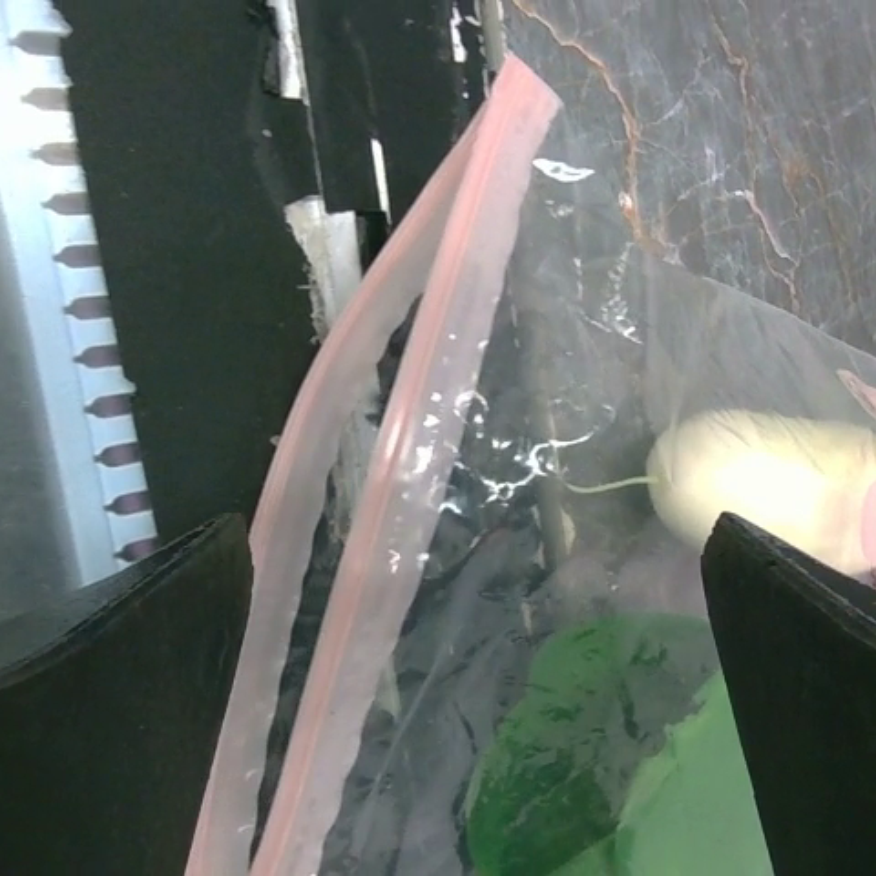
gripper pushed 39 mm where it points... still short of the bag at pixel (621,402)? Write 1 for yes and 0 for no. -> 1
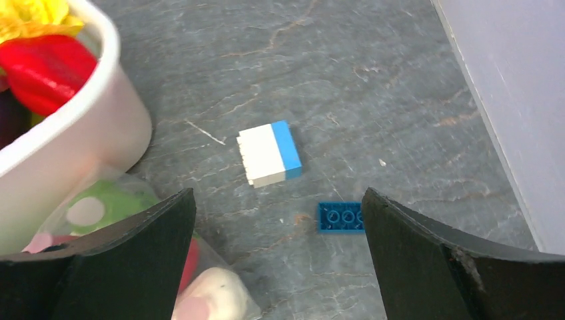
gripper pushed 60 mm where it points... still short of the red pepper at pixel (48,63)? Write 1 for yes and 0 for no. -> 1
